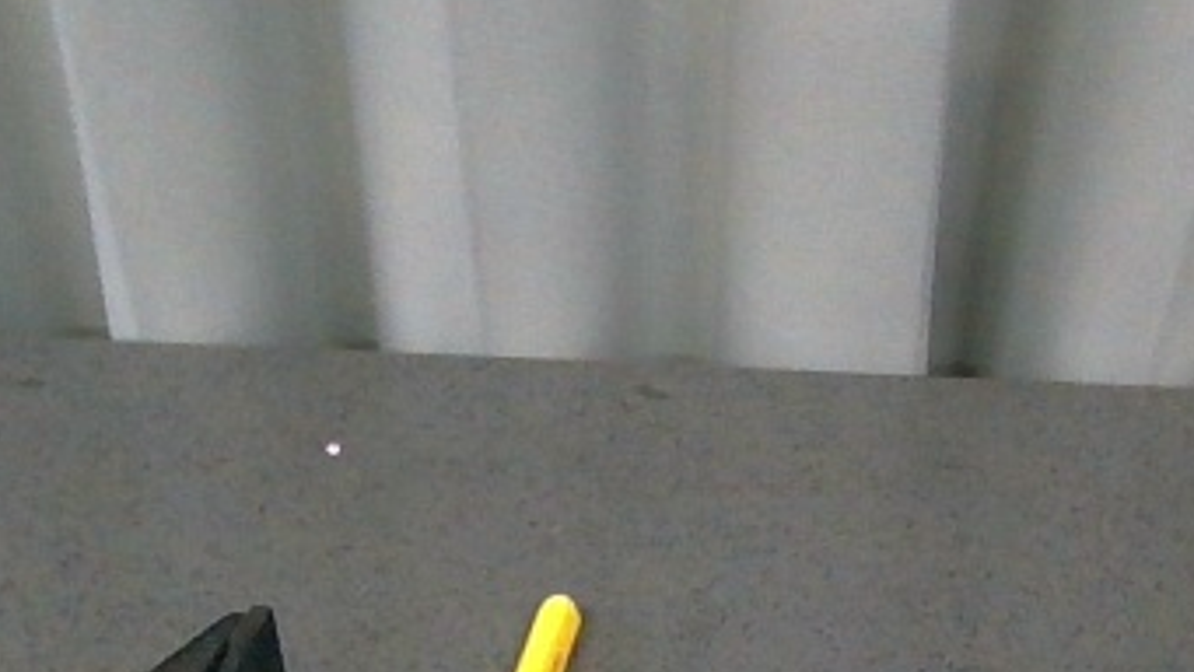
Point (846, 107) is 0.135 meters above the tabletop.
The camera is 0.336 meters above the tabletop.
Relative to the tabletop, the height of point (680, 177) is 0.086 meters.
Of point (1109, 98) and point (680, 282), point (1109, 98) is higher.
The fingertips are 0.267 meters off the tabletop.
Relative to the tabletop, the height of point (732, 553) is 0.000 meters.
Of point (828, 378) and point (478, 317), point (828, 378) is lower.
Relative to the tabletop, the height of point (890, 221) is 0.082 meters.
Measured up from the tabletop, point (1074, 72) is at 0.149 meters.
